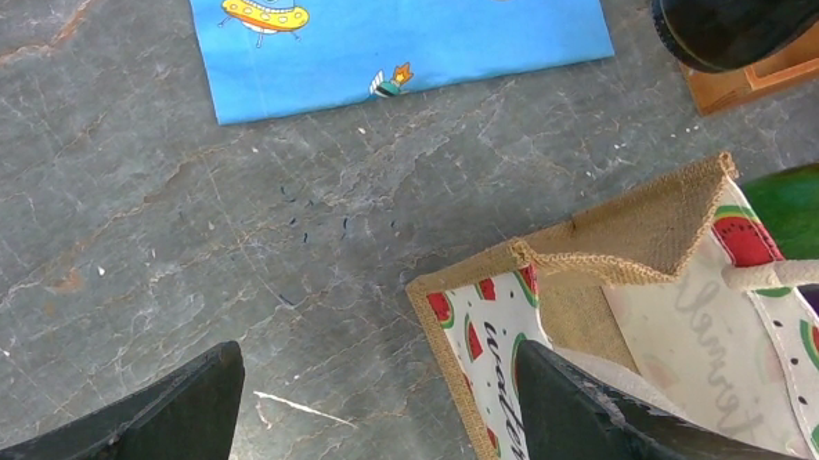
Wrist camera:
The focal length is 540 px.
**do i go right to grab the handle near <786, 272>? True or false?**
true

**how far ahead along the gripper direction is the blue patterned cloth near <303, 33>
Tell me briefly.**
27.8 centimetres or so.

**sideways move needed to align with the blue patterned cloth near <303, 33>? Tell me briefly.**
Roughly 5.0 centimetres to the left.

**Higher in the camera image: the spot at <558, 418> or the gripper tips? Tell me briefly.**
The gripper tips are higher in the camera image.

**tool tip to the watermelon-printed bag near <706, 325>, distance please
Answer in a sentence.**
It's 22.8 centimetres.

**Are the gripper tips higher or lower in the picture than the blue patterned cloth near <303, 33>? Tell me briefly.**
The gripper tips are lower in the picture.

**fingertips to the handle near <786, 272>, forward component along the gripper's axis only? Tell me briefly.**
About 6.3 centimetres, forward only.

